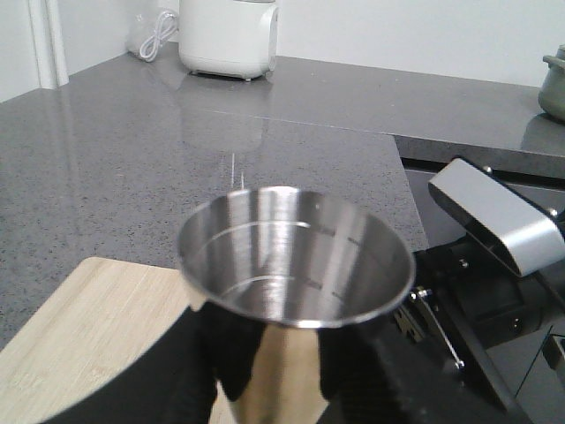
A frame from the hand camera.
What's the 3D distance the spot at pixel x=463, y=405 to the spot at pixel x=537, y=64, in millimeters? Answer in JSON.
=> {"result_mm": 1386}
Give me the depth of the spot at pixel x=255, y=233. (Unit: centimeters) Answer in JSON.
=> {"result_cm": 10.6}
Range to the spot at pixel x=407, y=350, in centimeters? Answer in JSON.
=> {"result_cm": 8.5}
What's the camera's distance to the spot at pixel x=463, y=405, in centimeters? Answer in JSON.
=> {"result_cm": 6.7}
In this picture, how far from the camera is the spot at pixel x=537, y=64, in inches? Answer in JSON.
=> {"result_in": 47.8}
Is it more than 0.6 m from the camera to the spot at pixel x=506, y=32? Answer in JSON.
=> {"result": true}
